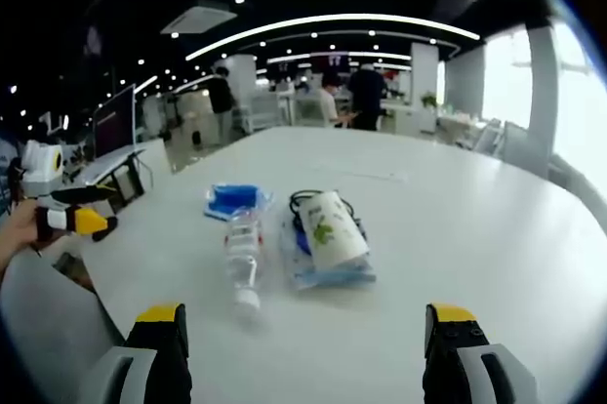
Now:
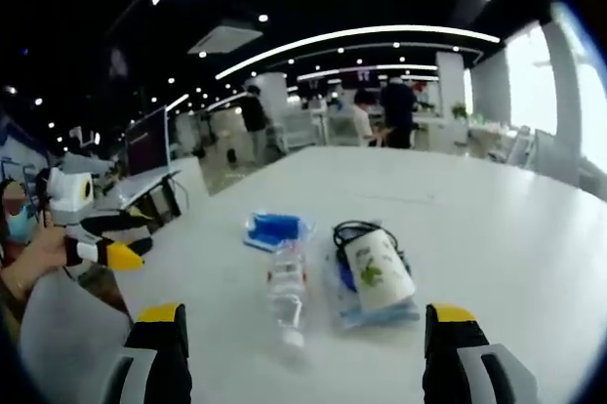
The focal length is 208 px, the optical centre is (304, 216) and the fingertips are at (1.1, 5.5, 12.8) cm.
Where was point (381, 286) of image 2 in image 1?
[332, 243]
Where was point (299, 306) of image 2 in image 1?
[254, 266]
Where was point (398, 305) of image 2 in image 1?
[354, 267]
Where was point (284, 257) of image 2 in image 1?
[241, 222]
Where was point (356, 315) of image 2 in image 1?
[310, 275]
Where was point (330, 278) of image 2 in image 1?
[286, 243]
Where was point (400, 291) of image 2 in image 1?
[352, 249]
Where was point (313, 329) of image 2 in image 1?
[269, 290]
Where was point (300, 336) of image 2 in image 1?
[256, 296]
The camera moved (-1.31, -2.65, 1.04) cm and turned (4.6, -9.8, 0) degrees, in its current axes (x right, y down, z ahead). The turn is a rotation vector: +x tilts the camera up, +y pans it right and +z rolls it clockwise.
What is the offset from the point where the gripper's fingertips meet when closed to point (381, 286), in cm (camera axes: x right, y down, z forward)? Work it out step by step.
Match in image 1: (332, 243)
Lens distortion: too large to triangulate
Depth by eye ≈ 19.1 cm
Right of the camera ≈ 7.7 cm
Down from the camera ≈ 7.1 cm
From the fingertips = (right, down, depth) - fingertips = (7.7, 7.1, 19.1) - (1.1, 5.5, 12.8) = (6.6, 1.6, 6.3) cm
Is that point where the fingertips would close? no
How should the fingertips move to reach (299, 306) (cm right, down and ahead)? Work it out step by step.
Match in image 1: (254, 266)
Lens distortion: too large to triangulate
Depth by eye ≈ 21.6 cm
Right of the camera ≈ -0.6 cm
Down from the camera ≈ 10.1 cm
From the fingertips = (right, down, depth) - fingertips = (-0.6, 10.1, 21.6) - (1.1, 5.5, 12.8) = (-1.7, 4.6, 8.8) cm
Is that point where the fingertips would close? no
